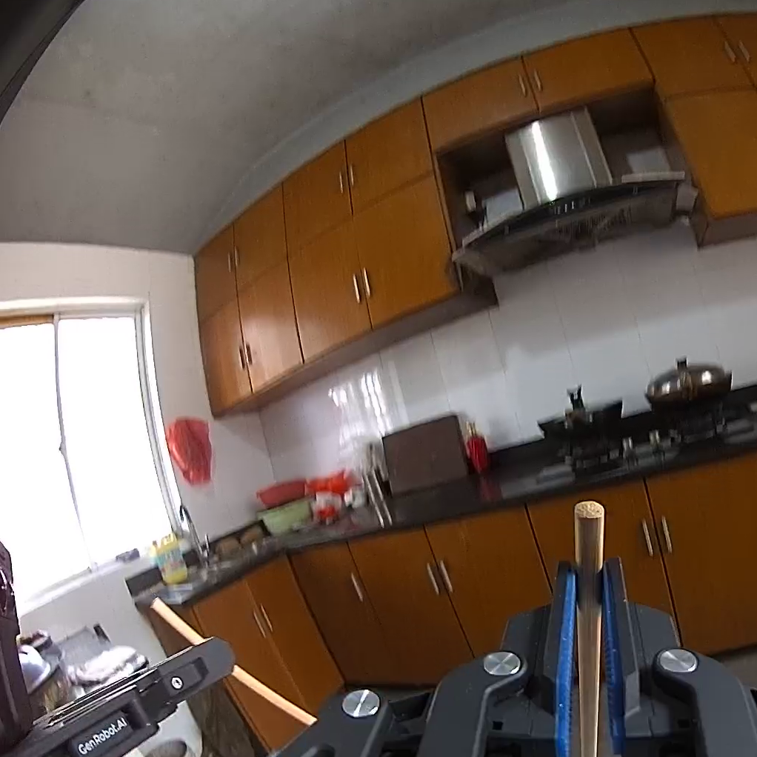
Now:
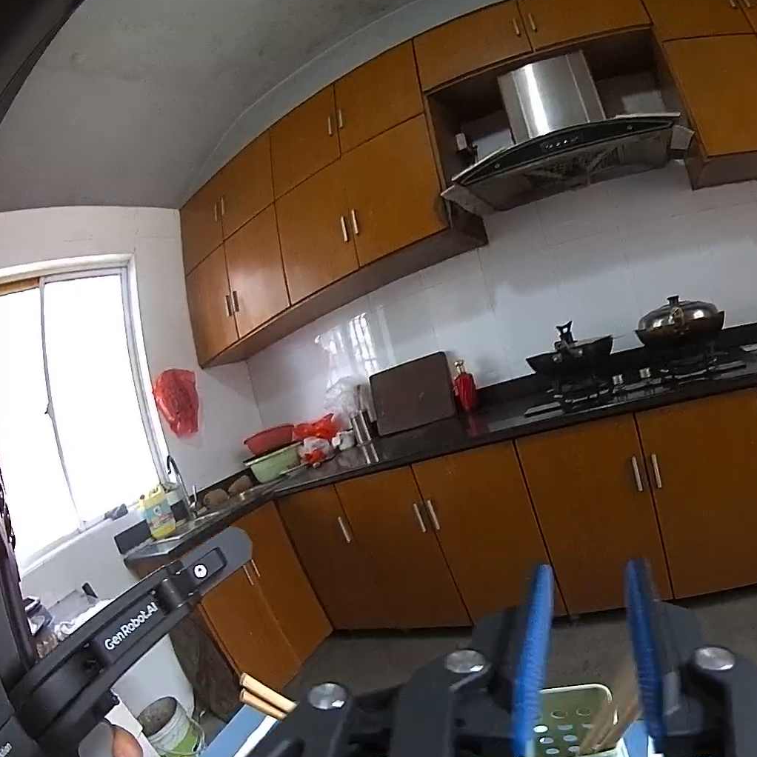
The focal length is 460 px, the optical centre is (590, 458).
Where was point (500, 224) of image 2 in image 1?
[510, 285]
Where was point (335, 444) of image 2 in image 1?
[348, 501]
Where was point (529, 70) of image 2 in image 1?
[536, 131]
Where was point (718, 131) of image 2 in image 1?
[722, 190]
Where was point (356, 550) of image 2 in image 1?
[369, 608]
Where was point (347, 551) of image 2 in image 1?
[360, 609]
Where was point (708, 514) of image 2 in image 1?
[718, 575]
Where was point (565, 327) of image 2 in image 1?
[576, 393]
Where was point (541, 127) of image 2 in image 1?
[548, 190]
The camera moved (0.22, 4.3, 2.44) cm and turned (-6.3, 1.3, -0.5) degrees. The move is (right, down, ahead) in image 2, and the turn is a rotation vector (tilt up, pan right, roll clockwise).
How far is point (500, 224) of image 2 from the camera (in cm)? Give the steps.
Match in image 1: (510, 285)
Lens distortion: too large to triangulate
Estimated depth ≈ 174.9 cm
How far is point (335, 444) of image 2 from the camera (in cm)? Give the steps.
Match in image 1: (348, 501)
Lens distortion: too large to triangulate
Estimated depth ≈ 200.2 cm
